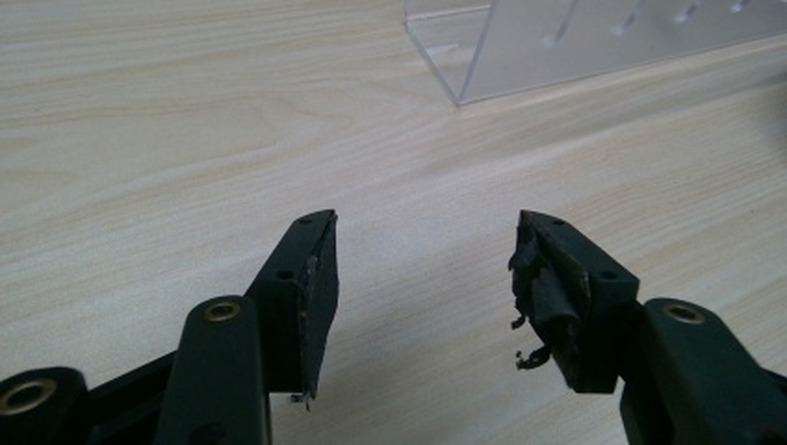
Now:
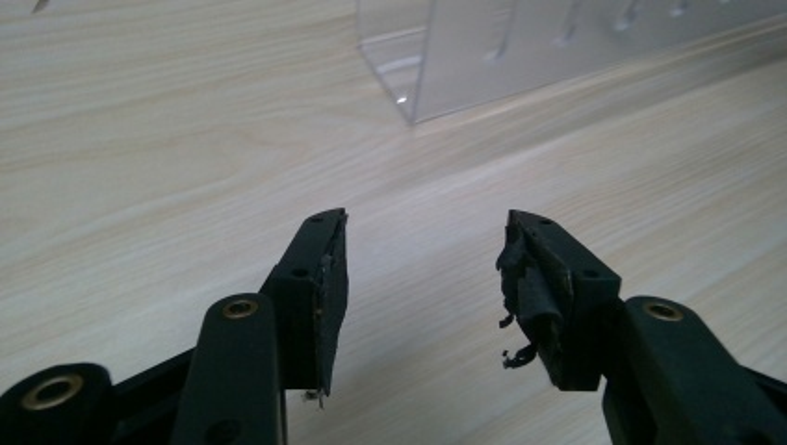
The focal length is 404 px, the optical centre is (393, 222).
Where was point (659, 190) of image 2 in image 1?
[707, 189]
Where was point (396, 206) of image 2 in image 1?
[441, 187]
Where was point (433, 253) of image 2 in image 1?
[479, 236]
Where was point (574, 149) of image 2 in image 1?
[621, 142]
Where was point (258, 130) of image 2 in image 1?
[302, 100]
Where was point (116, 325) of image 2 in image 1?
[157, 286]
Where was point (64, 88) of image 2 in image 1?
[104, 43]
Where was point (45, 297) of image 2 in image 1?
[86, 253]
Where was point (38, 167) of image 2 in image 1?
[78, 122]
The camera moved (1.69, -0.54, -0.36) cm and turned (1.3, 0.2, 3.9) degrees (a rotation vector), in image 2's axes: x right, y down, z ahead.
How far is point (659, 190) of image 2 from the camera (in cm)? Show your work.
Same point in image 1: (707, 189)
Lens distortion: small
Without the rotation = (707, 189) rotated by (-1.3, -0.2, -3.9) degrees = (701, 177)
Parallax in x = 701 - 659 = 42 px
Pixels from centre = 701 - 393 = 308 px
Depth = (focal length * move right - pixels from centre * move ahead) / parallax = (404 * 1.69 - 308 * (-0.36)) / 42 = (682.76 - (-110.88)) / 42 = 793.64 / 42 = 18.9 cm
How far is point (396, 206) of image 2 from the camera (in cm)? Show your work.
Same point in image 1: (441, 187)
Lens distortion: small
Without the rotation = (441, 187) rotated by (-1.3, -0.2, -3.9) degrees = (437, 193)
Parallax in x = 437 - 396 = 41 px
Pixels from centre = 437 - 393 = 44 px
Depth = (focal length * move right - pixels from centre * move ahead) / parallax = (404 * 1.69 - 44 * (-0.36)) / 41 = (682.76 - (-15.84)) / 41 = 698.6 / 41 = 17.0 cm
